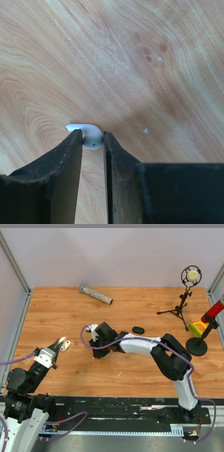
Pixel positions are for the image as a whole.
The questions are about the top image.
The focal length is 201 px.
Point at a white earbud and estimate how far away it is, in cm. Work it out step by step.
Pixel: (90, 134)
Edges: (77, 123), (100, 147)
Apparent size = sqrt((100 - 77)^2 + (147 - 123)^2) = 33 px
True size: about 2.6 cm
Distance from the camera = focal length * true size / apparent size = 201 * 2.6 / 33 = 15.8 cm
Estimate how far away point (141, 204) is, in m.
0.035
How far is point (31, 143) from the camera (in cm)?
17.6
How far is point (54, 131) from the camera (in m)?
0.167
